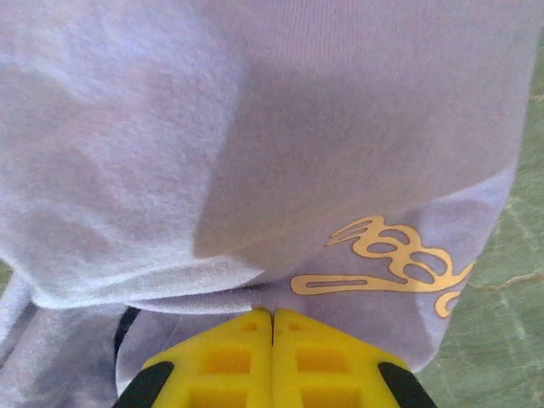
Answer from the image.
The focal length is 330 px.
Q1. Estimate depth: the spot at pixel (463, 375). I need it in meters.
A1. The spot at pixel (463, 375) sits about 0.143 m away.

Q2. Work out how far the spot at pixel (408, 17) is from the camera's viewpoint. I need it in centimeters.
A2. Around 11.2 cm.

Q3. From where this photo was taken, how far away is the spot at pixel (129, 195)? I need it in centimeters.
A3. The depth is 9.6 cm.

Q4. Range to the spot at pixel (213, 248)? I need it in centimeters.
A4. The spot at pixel (213, 248) sits about 10.4 cm away.

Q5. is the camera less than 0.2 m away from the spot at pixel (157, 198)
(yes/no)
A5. Yes.

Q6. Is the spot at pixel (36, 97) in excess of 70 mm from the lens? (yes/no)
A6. Yes.

